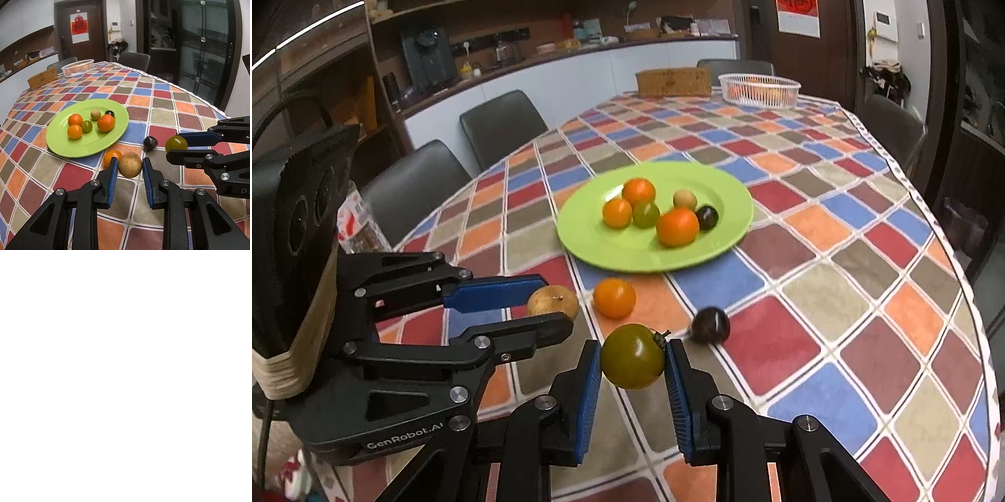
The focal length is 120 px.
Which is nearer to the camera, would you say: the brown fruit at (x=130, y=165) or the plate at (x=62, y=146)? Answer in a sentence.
It looks like the brown fruit is nearer.
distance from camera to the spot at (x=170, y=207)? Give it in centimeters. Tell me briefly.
Roughly 5.3 cm from the viewpoint.
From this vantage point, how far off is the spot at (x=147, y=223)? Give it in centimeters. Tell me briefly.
About 12.4 cm.
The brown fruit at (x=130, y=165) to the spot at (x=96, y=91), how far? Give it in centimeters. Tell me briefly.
Estimated: 42.1 cm.
